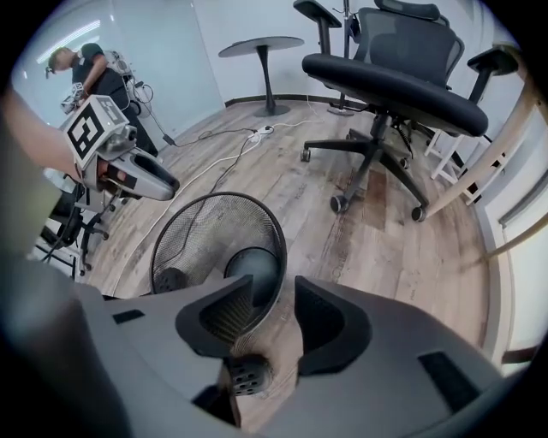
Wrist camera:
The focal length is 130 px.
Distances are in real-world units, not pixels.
The distance of the spot at 157,228 from the spot at 335,213 is about 0.861 metres.
The image puts the spot at 376,239 at a depth of 0.400 metres.
The spot at 157,228 has a depth from the camera of 0.544 metres.
In camera coordinates, the spot at 189,194 has a depth of 0.644 metres.
When the spot at 331,108 and the spot at 207,172 are compared by camera distance, the farther is the spot at 331,108.
